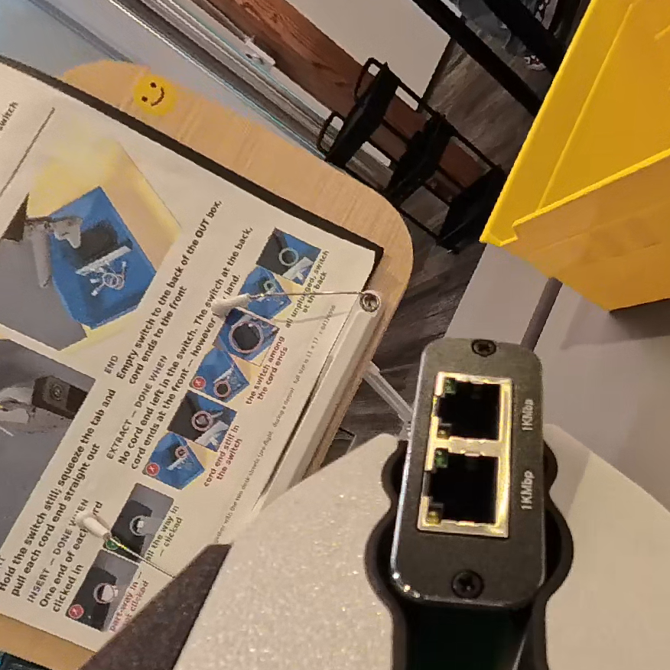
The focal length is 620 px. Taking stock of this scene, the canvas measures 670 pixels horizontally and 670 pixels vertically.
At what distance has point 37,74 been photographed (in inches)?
18.02

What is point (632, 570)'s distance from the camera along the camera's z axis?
3.01 inches

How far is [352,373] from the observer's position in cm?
39.2

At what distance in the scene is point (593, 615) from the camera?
0.070m

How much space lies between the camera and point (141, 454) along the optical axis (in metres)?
0.384

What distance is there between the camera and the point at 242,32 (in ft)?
10.093

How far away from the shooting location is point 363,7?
5.288 meters

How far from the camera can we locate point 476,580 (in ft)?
0.261

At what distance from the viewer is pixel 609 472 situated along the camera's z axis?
3.96 inches
